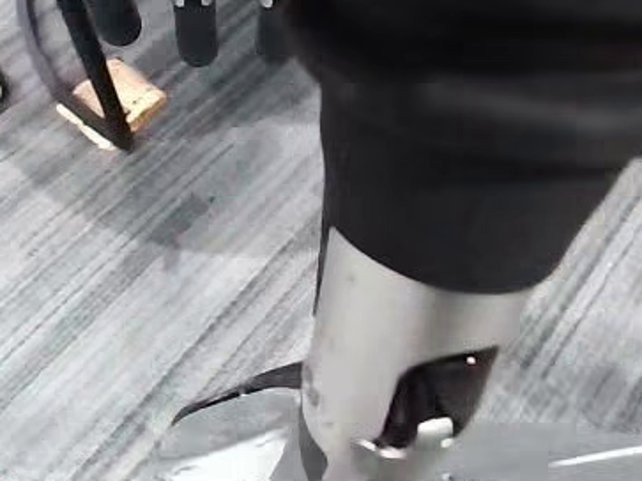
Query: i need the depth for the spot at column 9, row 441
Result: Its depth is about 55.0cm.
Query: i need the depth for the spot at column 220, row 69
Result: Its depth is about 73.7cm.
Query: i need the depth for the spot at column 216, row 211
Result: Its depth is about 66.5cm.
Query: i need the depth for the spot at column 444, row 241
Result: Its depth is about 7.4cm.
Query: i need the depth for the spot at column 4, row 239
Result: Its depth is about 62.3cm.
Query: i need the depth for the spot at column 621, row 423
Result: Its depth is about 64.0cm.
